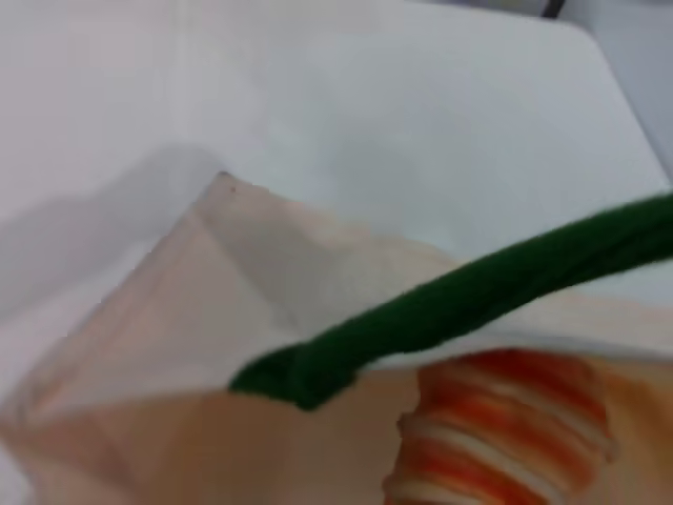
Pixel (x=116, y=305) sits 33.8 cm from the camera.
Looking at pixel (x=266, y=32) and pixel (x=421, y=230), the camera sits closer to pixel (x=421, y=230).
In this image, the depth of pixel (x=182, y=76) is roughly 45.6 cm.
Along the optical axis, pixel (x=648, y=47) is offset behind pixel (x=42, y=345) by 24.3 cm.
